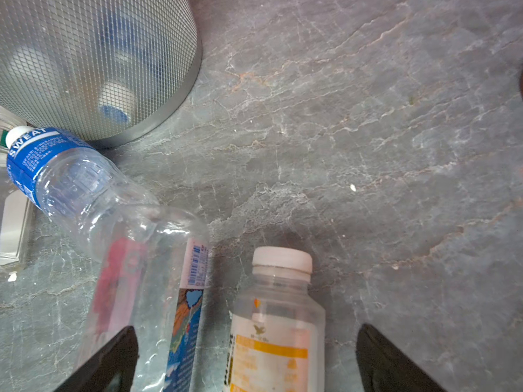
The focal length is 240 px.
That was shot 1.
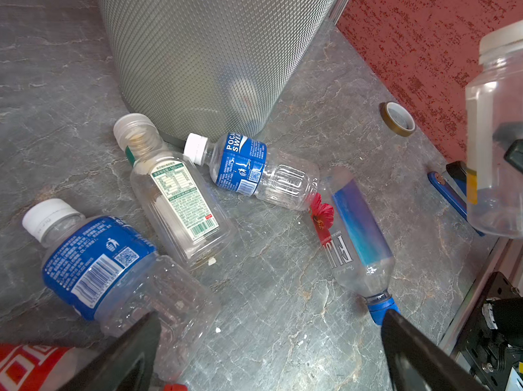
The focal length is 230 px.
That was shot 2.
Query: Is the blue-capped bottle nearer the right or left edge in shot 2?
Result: right
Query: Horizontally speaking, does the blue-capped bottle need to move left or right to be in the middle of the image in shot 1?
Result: right
